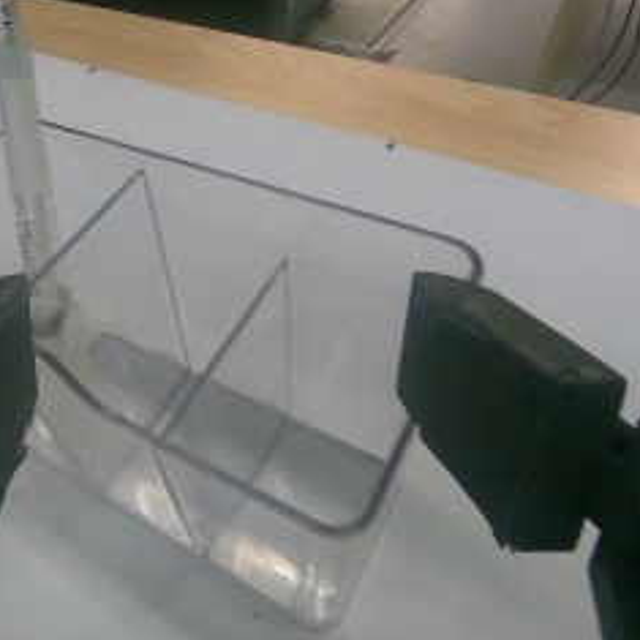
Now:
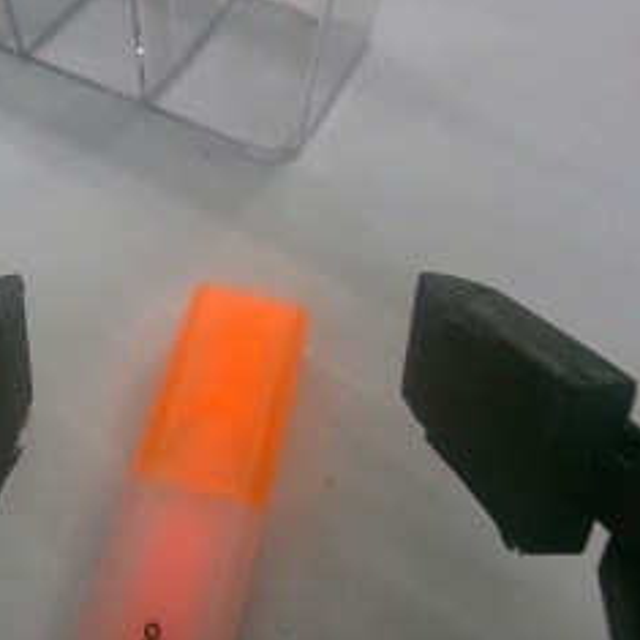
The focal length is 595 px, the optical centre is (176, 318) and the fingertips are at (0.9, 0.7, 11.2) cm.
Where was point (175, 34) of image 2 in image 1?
[231, 473]
